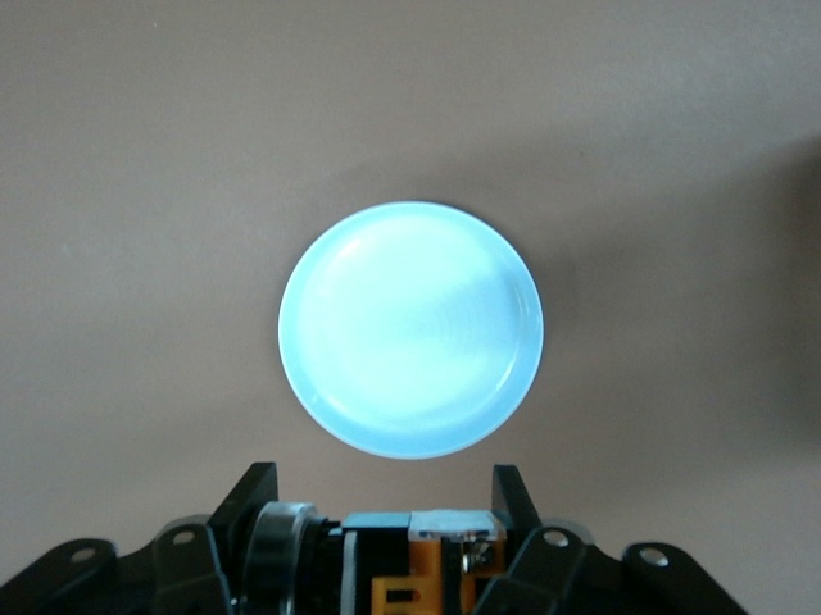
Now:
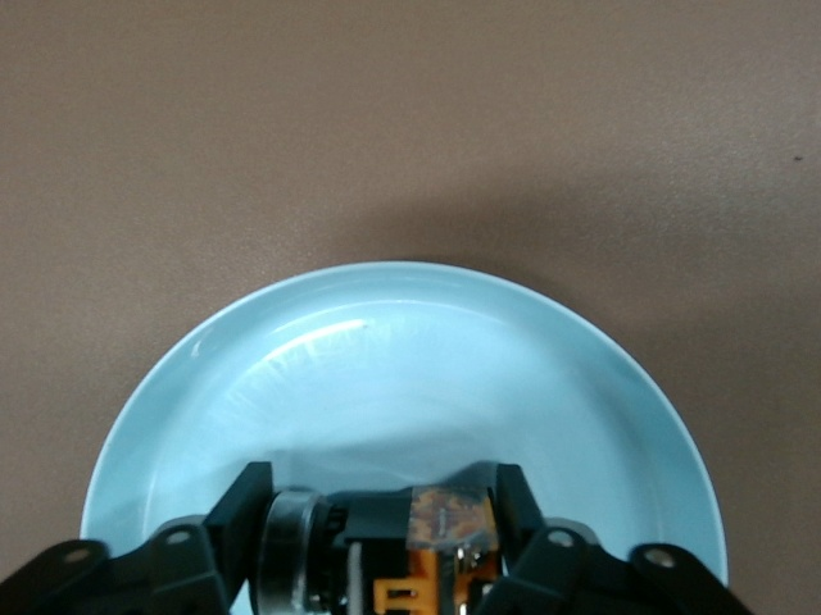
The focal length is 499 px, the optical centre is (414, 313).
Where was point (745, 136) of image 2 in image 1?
[560, 143]
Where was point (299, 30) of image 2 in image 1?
[361, 95]
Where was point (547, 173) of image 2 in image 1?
[473, 161]
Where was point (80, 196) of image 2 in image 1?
[261, 173]
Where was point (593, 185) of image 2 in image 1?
[493, 166]
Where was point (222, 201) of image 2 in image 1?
[328, 175]
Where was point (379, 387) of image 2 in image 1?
[401, 257]
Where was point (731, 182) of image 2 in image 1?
[554, 164]
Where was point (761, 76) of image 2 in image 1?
[566, 116]
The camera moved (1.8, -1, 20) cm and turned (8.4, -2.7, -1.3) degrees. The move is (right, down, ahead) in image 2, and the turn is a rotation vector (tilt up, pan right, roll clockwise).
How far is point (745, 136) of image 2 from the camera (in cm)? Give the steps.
In image 1: (560, 143)
Lens distortion: small
With the camera's turn undone = (560, 143) rotated by (-8.4, 2.7, 1.3) degrees = (583, 223)
Disparity in x = 583 - 745 = -162 px
Pixels from centre = 583 - 414 = 169 px
Depth = (focal length * move right - pixels from centre * move ahead) / disparity = (499 * 1.8 - 169 * 20) / (-162) = (898.2 - 3380) / (-162) = -2481.8 / (-162) = 15.3 cm
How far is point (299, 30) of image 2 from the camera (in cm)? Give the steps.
In image 1: (361, 95)
Lens distortion: small
With the camera's turn undone = (361, 95) rotated by (-8.4, 2.7, 1.3) degrees = (391, 177)
Disparity in y = 177 - 30 = 147 px
Pixels from centre = 177 - 313 = -136 px
Depth = (focal length * move down - pixels from centre * move ahead) / disparity = (499 * (-1) - (-136) * 20) / 147 = (-499 - (-2720)) / 147 = 2221 / 147 = 15.1 cm
